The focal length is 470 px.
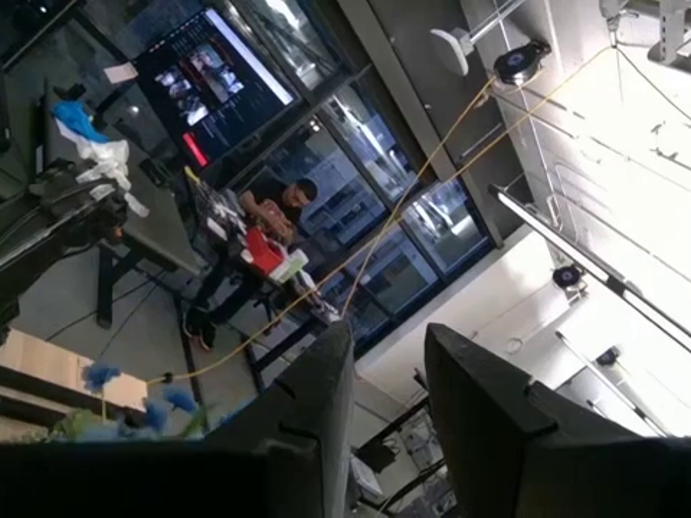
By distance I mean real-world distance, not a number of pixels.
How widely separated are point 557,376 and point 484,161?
2406 millimetres

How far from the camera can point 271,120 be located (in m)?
1.133

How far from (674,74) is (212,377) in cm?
297.3

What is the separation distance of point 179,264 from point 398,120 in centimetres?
285.5

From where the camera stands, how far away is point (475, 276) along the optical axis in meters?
4.818

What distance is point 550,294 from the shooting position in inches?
195.34

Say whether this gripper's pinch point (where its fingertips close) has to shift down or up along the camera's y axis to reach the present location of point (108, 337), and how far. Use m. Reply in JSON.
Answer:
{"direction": "down", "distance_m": 0.378}

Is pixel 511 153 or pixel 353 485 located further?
pixel 511 153

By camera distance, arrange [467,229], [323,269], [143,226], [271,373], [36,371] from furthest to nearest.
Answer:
[467,229]
[323,269]
[271,373]
[143,226]
[36,371]

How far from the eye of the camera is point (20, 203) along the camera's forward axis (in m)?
0.394

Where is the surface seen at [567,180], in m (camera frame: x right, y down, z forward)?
(1.915, -0.676, 3.970)

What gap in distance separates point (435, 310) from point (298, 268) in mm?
2375

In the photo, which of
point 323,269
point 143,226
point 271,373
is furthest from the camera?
point 323,269

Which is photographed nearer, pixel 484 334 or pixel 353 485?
pixel 353 485

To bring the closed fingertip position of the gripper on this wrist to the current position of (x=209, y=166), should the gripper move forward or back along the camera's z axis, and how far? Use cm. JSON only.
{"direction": "forward", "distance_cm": 105.4}

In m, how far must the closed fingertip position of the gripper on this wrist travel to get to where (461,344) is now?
0.022

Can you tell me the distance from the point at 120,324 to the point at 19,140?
5.279 ft

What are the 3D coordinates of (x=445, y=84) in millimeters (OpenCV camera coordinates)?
(798, -1392, 3689)

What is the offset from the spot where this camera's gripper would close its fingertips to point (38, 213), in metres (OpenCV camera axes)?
(-0.277, -0.057, 0.293)

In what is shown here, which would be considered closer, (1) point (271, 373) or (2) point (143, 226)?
(2) point (143, 226)

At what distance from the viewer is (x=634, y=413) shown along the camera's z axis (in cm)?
460.3

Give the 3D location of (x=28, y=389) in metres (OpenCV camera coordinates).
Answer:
(-0.505, 0.207, 0.742)

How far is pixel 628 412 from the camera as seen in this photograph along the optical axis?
4.617 metres

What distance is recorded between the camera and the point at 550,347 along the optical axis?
15.876 feet

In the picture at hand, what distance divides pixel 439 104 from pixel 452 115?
0.522 ft

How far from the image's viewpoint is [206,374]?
9.639 feet

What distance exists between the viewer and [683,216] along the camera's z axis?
9.712 ft
